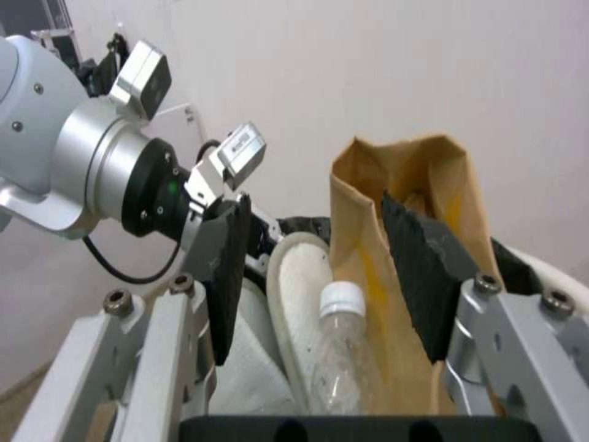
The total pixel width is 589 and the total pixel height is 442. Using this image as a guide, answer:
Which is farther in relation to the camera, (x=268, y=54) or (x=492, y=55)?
(x=268, y=54)

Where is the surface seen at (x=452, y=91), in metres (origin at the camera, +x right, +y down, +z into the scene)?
(0.258, -0.161, 0.490)

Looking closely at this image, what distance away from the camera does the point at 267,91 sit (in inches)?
30.82

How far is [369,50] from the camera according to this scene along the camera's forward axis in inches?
22.31

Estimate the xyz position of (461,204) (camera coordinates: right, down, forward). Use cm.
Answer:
(10.6, -0.8, 19.2)

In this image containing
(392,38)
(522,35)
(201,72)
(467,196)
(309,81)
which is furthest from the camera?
(201,72)

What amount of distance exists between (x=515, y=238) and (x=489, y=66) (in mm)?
212

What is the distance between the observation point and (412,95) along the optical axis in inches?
21.09

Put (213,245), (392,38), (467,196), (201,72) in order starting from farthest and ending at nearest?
(201,72) → (392,38) → (467,196) → (213,245)

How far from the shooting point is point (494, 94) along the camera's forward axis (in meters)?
0.453

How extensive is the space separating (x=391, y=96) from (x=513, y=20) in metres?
0.196

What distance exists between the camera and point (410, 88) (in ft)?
1.757

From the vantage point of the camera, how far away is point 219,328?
0.300 feet

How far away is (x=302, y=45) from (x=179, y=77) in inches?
22.80

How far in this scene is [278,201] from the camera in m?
0.887

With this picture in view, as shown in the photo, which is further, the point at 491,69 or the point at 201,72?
the point at 201,72

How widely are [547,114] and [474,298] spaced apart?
0.474 meters

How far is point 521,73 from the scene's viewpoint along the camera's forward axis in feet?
1.394

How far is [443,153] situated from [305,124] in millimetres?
552

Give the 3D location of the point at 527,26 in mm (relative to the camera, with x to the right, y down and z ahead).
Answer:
(317, -200, 407)

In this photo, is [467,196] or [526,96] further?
[526,96]

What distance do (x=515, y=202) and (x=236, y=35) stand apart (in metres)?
0.696

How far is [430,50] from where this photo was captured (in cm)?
49.5
